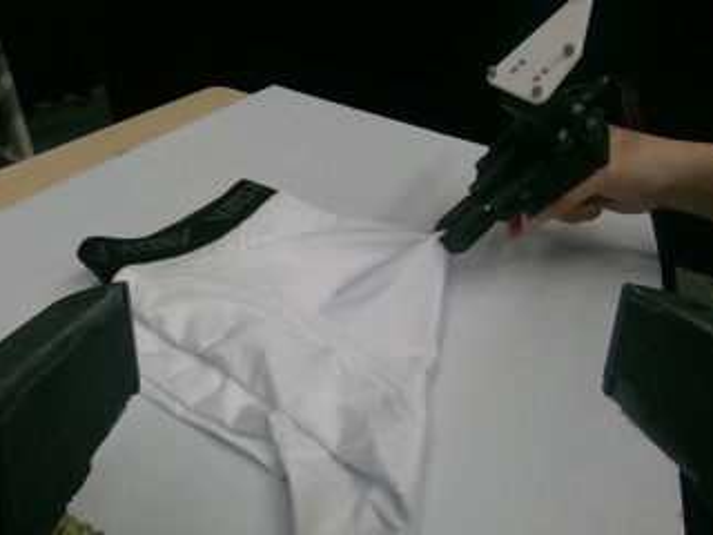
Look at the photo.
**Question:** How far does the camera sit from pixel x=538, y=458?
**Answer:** about 10.7 inches

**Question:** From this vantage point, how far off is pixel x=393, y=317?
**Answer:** about 12.9 inches

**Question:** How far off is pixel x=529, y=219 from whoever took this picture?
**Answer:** about 14.8 inches

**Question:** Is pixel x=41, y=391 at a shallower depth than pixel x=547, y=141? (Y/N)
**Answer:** Y

